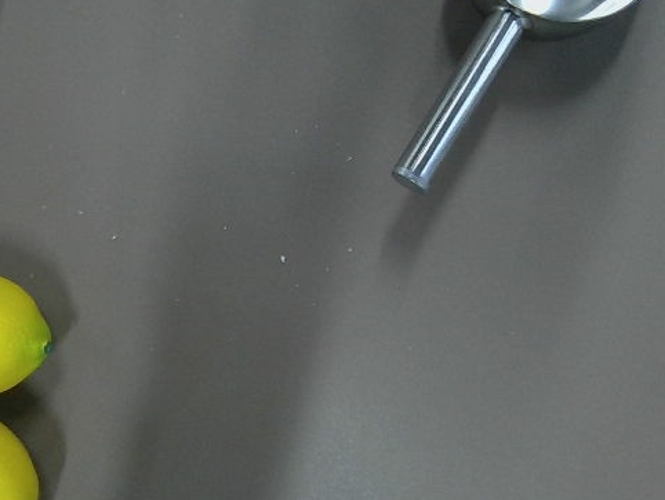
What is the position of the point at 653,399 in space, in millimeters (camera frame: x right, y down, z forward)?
(164, 77, 334)

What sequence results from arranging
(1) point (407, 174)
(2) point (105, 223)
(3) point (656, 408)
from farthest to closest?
(2) point (105, 223)
(3) point (656, 408)
(1) point (407, 174)

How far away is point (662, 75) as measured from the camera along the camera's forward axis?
1.097 ft

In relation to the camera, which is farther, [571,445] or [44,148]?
[44,148]

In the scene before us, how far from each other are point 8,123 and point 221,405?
0.670 feet

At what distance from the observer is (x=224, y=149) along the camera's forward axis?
0.354 m

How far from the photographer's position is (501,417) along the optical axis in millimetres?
341

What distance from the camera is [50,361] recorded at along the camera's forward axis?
0.361 metres

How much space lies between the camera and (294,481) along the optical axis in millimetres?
349

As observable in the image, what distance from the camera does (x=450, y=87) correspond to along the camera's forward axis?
29.3cm

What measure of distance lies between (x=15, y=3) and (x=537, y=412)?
37.3 cm

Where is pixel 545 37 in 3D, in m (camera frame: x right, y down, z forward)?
(0.104, -0.104, 0.311)

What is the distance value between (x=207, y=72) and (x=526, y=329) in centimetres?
22.3

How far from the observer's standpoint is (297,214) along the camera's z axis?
1.149ft

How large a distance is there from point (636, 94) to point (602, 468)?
0.195m

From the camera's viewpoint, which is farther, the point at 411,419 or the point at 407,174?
the point at 411,419

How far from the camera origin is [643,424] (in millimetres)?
335

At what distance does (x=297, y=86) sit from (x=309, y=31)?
0.103ft

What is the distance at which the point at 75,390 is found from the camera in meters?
0.360

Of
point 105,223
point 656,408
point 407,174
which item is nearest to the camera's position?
point 407,174

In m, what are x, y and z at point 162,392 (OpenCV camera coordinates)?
(-0.095, 0.080, 0.356)

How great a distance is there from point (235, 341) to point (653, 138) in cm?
24.6

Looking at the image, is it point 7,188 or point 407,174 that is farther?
point 7,188
